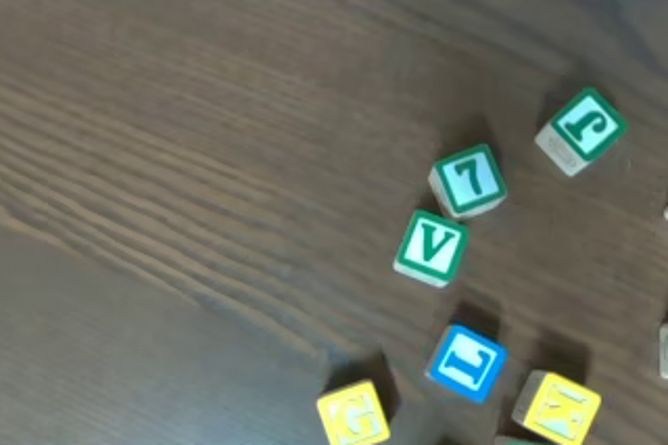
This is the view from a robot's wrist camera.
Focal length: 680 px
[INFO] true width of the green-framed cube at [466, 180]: 0.034 metres
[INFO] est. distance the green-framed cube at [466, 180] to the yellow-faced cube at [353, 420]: 0.135 metres
